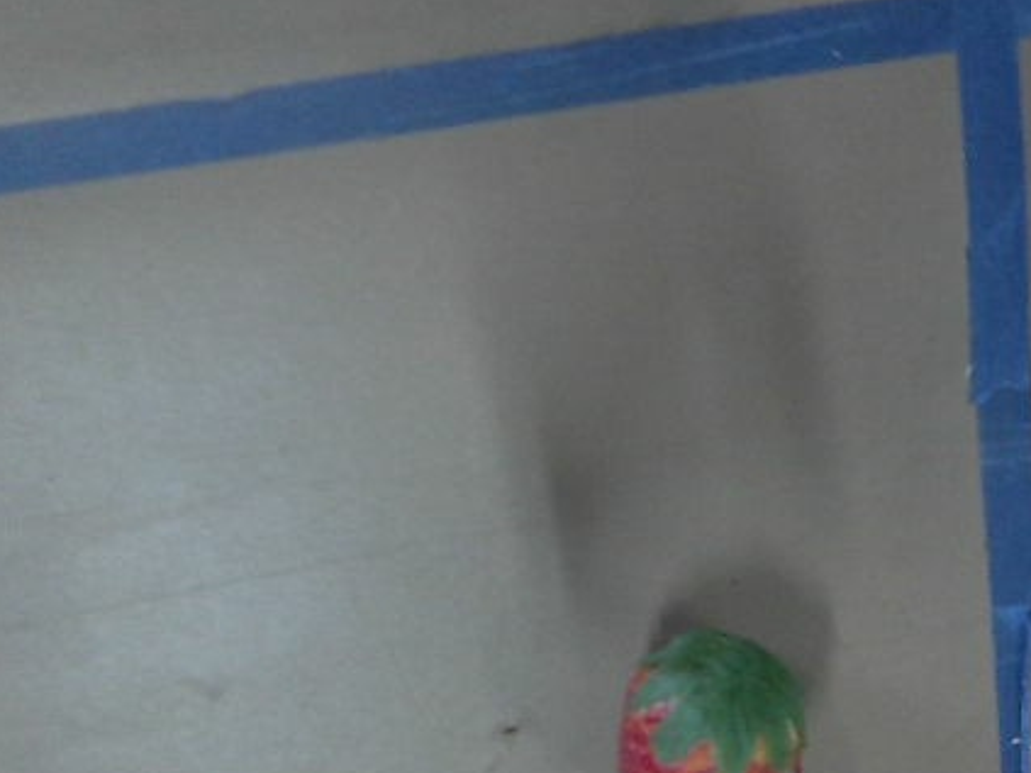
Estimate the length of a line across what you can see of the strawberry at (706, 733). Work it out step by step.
Physical span ≈ 2.9 cm
Opposite edges: (622, 719), (800, 749)
Span in the image = √((800 - 622)² + (749 - 719)²) = 181 px
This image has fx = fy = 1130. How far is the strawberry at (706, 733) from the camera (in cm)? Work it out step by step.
Distance = focal length × physical span / span in the image = 1130 × 2.9 / 181 = 18.1 cm
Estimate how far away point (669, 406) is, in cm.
19.0
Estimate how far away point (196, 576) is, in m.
0.191
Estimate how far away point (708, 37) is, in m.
0.177
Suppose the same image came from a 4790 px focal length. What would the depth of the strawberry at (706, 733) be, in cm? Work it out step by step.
Distance = focal length × physical span / span in the image = 4790 × 2.9 / 181 = 76.7 cm
